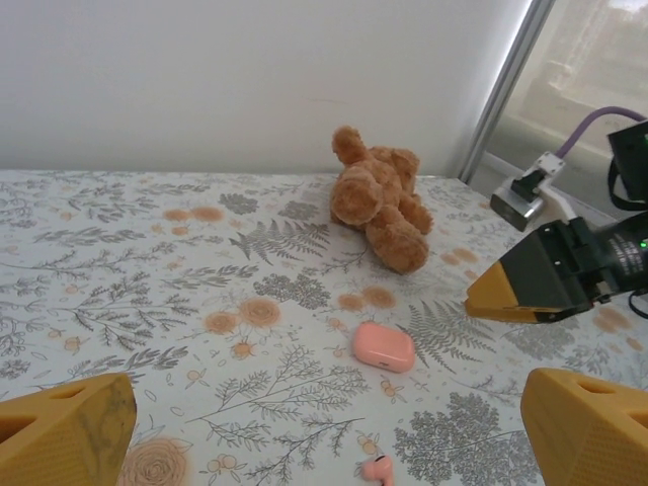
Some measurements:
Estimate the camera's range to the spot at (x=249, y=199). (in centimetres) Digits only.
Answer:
60.0
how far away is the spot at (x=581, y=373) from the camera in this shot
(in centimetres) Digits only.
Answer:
44.2
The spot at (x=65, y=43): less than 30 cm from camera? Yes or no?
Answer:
No
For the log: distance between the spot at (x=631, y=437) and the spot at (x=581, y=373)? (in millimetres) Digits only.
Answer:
463
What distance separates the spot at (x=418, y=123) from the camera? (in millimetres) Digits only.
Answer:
869
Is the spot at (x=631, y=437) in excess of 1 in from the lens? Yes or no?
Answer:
Yes
